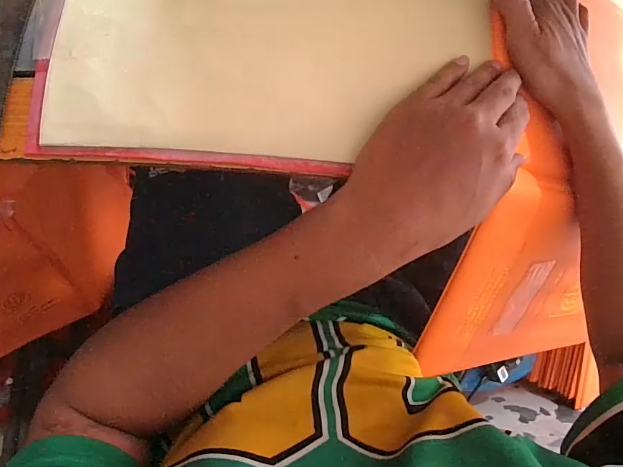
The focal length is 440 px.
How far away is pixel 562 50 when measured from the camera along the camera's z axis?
11.14 inches

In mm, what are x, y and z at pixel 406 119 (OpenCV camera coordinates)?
(57, -71, 261)

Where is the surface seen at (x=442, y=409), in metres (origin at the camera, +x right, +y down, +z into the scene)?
(0.088, 0.122, 0.278)

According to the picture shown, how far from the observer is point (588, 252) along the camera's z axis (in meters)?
0.33

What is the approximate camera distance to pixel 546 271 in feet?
1.29

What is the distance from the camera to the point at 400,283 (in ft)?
1.39

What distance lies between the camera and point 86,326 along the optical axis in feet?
0.91

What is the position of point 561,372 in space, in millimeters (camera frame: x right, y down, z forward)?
(576, 326, 872)

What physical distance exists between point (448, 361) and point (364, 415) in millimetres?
170

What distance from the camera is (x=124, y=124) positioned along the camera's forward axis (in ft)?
0.74

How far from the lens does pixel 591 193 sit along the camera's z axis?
30.8 centimetres

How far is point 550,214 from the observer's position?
343 millimetres

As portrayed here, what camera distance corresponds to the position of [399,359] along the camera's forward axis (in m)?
0.36
